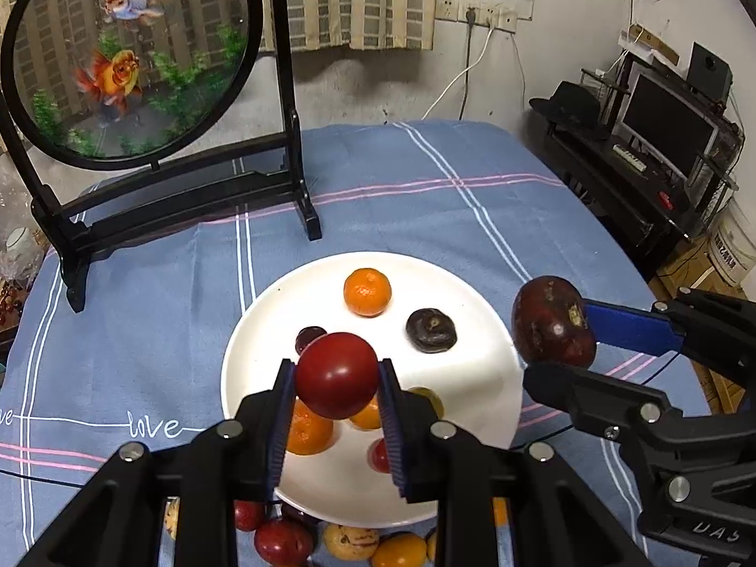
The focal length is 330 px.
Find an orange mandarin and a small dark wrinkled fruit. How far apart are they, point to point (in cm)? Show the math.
Orange mandarin: at (367, 293), depth ≈ 29.8 cm
Small dark wrinkled fruit: at (430, 330), depth ≈ 28.3 cm
Difference in the image plane ≈ 6.5 cm
Depth difference = 29.8 - 28.3 = 1.5 cm
Straight-line distance = sqrt(difference in the image plane^2 + depth difference^2) = sqrt(6.5^2 + 1.5^2) = 6.7 cm
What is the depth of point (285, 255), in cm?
38.8
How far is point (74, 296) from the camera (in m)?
0.333
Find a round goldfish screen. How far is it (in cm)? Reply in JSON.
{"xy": [131, 50], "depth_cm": 22.1}
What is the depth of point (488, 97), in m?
0.986
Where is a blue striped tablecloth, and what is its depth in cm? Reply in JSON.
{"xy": [131, 329], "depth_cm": 31.7}
